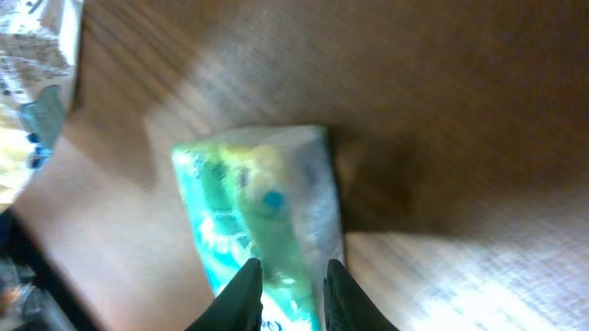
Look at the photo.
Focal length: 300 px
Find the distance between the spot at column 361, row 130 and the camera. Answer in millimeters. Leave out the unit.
93
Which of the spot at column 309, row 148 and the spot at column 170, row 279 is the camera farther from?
spot at column 170, row 279
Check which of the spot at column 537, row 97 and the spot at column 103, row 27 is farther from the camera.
spot at column 103, row 27
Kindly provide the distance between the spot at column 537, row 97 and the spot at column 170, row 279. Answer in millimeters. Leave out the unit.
205
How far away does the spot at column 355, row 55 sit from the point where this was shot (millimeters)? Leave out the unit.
87
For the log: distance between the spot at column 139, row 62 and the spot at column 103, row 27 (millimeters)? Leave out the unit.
32
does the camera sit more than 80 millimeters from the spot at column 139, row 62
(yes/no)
yes
